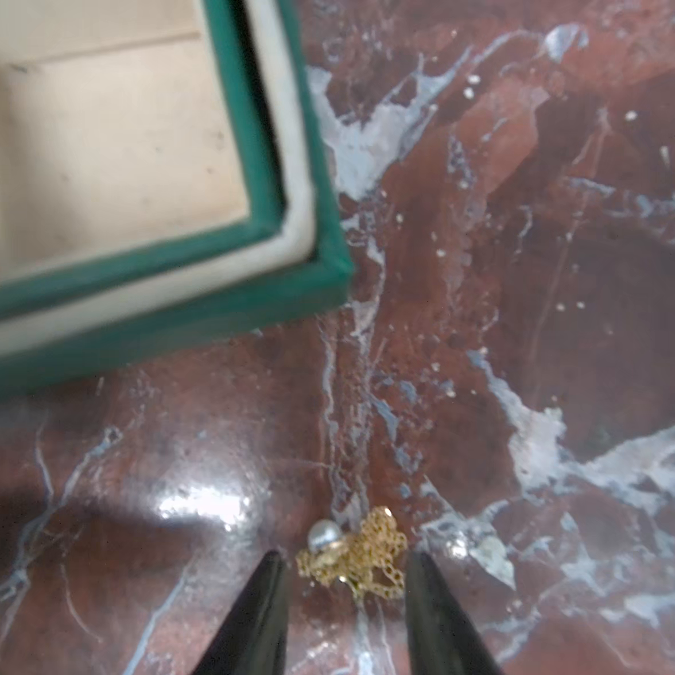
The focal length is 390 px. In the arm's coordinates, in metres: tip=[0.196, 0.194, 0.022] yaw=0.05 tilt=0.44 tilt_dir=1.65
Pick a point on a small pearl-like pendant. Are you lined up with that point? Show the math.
Small pearl-like pendant: at (323, 535)
Spot straight below the gripper: (348, 531)
Gap right in the image ≈ -0.007 m
Gap up in the image ≈ -0.001 m
Image right, in the arm's axes = (cos(yaw), sin(yaw)) = (cos(0.05), sin(0.05)) = (0.999, 0.050)
Image up, in the arm's axes = (-sin(yaw), cos(yaw)) = (-0.050, 0.999)
Move = gap right · image right + gap up · image up = -0.007 · (0.999, 0.050) + (-0.001) · (-0.050, 0.999) = (-0.007, -0.001) m
New position = tip + move = (0.196, 0.194) + (-0.007, -0.001) = (0.189, 0.193) m
Distance to move = √((-0.007)² + (-0.001)²) = 0.007 m
Lined up (within 0.02 m)? 0.007 < 0.02, so yes
